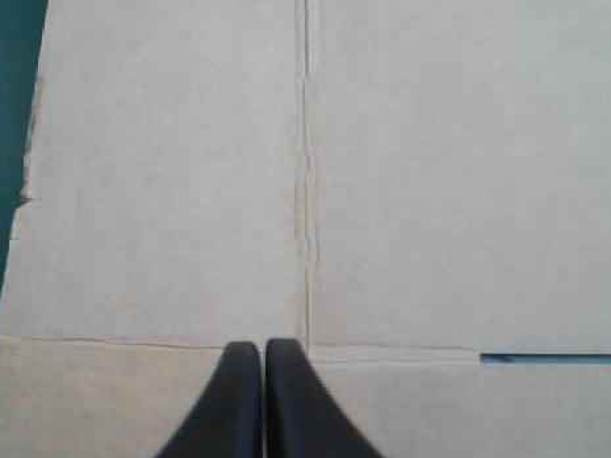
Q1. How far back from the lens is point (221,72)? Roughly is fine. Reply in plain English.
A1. 258 mm from the camera.

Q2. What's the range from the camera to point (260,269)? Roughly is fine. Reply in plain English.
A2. The camera is 232 mm from point (260,269).

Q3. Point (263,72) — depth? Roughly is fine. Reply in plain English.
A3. Close to 259 mm.

